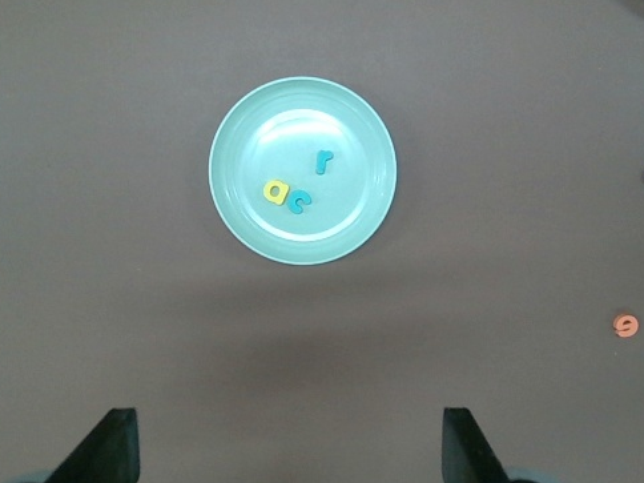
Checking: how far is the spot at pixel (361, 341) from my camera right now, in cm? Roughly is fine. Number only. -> 60
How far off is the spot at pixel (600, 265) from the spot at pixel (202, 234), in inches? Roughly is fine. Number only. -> 18
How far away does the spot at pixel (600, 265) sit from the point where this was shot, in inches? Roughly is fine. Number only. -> 23
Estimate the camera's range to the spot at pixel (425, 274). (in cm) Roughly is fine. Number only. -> 59
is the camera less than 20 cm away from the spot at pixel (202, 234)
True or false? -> false
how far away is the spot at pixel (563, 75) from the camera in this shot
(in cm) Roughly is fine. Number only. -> 56
